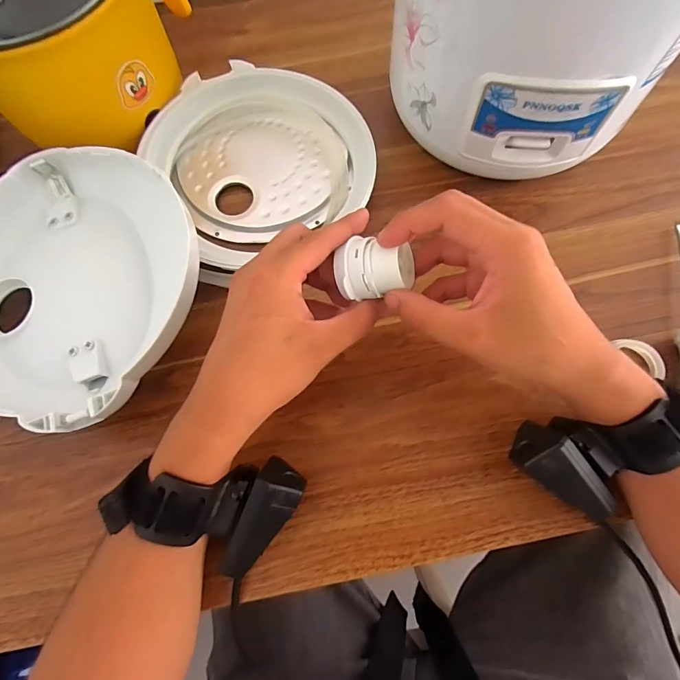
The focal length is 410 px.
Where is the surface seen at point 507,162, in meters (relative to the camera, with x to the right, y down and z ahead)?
(0.130, -0.138, 0.317)

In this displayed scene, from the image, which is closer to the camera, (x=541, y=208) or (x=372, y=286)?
(x=372, y=286)

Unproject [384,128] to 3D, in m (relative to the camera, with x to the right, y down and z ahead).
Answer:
(0.044, -0.205, 0.395)

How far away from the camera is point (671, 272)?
0.33 m

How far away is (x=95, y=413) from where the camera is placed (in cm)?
25.4

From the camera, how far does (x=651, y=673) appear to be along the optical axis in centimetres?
36.9

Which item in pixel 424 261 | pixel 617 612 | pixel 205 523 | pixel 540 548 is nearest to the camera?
pixel 205 523

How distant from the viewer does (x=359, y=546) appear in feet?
0.92

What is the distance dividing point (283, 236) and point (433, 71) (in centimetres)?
16.4

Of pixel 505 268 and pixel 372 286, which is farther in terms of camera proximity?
pixel 372 286

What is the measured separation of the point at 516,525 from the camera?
27.8 centimetres

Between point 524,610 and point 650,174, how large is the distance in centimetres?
44.3

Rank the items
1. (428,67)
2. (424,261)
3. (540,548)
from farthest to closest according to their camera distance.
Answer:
1. (540,548)
2. (428,67)
3. (424,261)

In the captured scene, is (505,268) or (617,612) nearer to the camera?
(505,268)

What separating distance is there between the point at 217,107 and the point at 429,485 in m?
0.38

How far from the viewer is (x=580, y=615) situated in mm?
403

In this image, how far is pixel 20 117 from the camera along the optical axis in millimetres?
346

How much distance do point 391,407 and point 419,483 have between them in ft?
0.18

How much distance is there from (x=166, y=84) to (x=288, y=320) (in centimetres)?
32.0

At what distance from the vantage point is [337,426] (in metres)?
0.30

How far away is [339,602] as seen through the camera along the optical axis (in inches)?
17.61

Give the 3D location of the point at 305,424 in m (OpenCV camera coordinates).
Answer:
(-0.026, 0.064, 0.307)

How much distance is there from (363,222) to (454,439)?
0.17 metres
